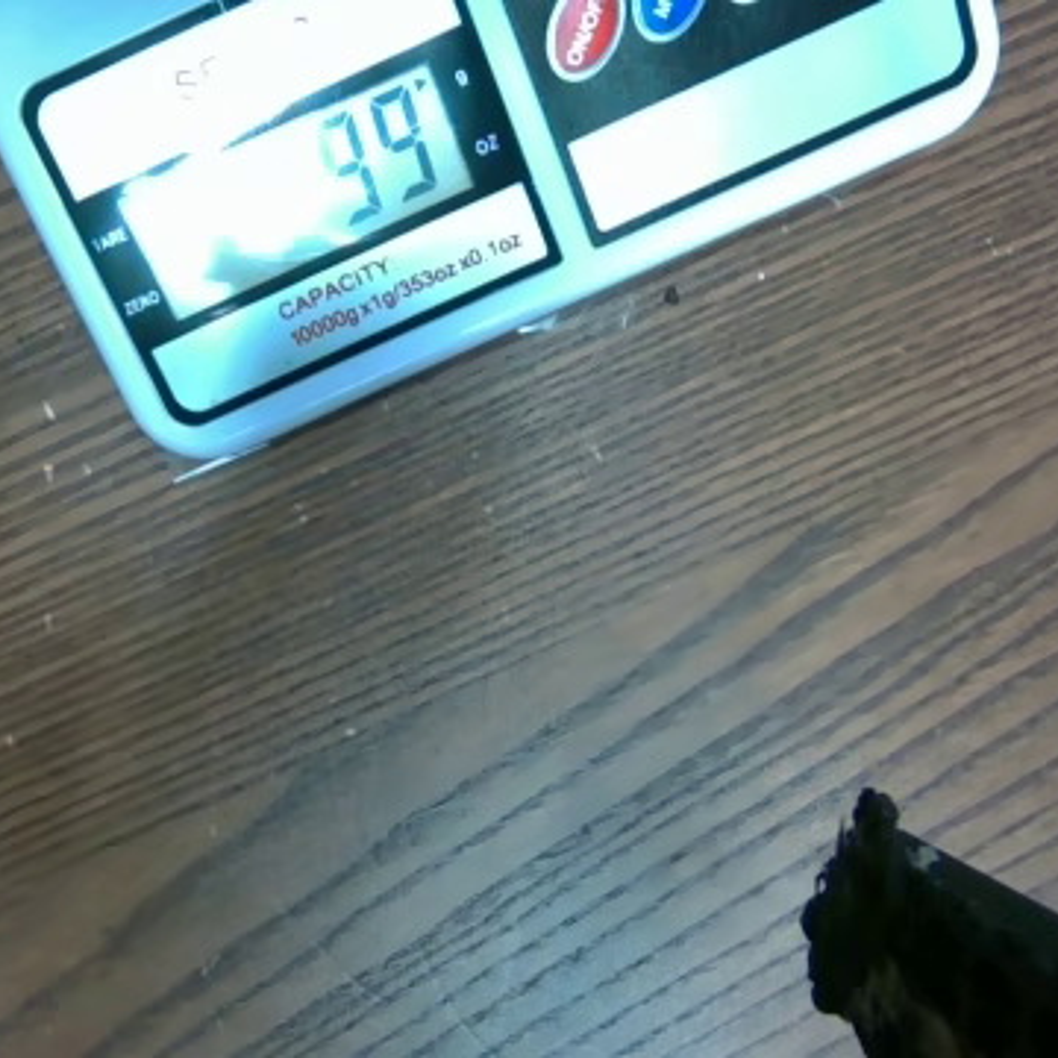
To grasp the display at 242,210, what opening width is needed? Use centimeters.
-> 2.1 cm
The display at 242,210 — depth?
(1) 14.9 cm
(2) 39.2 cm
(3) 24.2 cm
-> (1)
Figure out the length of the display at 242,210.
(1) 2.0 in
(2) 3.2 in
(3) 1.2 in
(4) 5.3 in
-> (1)
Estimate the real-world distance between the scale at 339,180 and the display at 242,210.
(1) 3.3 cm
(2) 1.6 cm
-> (2)
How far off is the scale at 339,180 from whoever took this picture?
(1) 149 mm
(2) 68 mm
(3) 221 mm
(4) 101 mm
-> (1)
